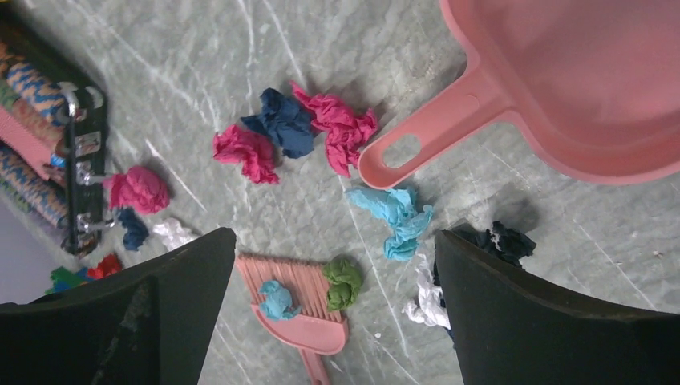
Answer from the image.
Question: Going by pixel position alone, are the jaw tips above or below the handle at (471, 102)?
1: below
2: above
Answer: 1

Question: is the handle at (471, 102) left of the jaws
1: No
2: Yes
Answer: 1

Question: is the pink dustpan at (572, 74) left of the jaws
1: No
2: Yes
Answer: 1

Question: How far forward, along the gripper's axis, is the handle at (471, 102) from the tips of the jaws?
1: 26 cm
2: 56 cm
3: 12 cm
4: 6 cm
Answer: 4

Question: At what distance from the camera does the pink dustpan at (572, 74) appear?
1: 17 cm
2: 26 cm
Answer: 1

